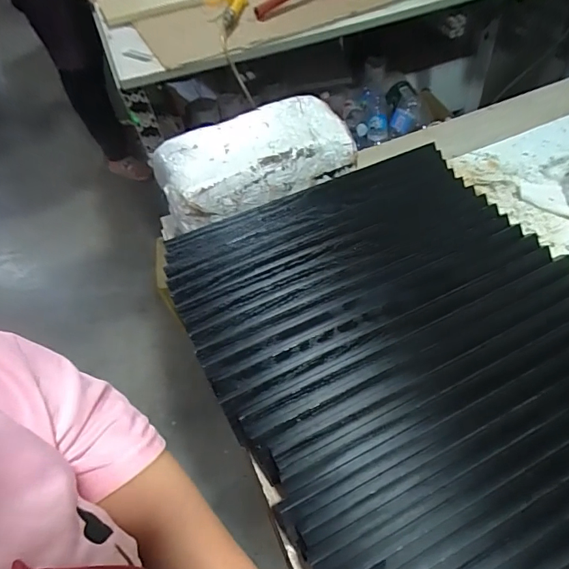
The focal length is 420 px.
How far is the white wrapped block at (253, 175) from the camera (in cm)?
54.9
